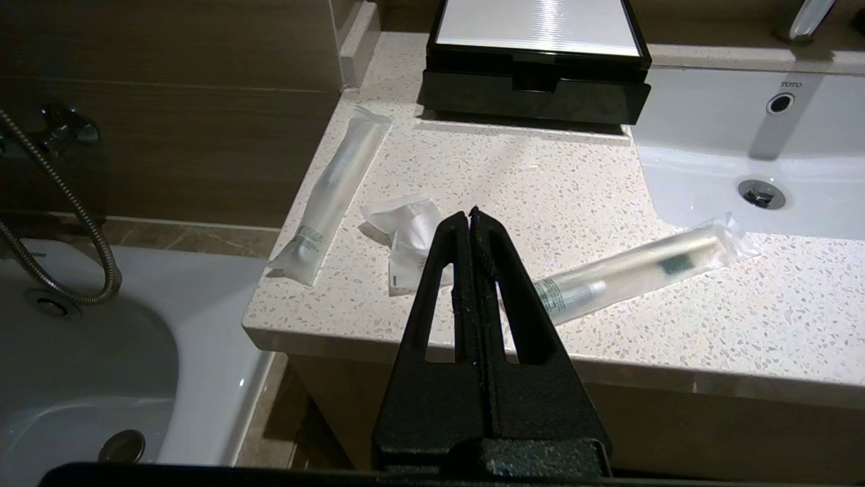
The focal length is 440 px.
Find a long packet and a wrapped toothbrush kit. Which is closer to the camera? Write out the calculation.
Long packet: at (331, 193), depth ≈ 37.2 cm
Wrapped toothbrush kit: at (635, 270), depth ≈ 32.6 cm
Comparison: 32.6 < 37.2
Answer: wrapped toothbrush kit
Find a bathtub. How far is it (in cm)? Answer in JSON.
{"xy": [82, 379], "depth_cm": 81.6}
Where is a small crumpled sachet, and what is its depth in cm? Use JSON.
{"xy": [405, 237], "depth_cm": 33.7}
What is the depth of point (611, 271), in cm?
32.2
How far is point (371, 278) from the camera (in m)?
0.335
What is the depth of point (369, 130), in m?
0.433
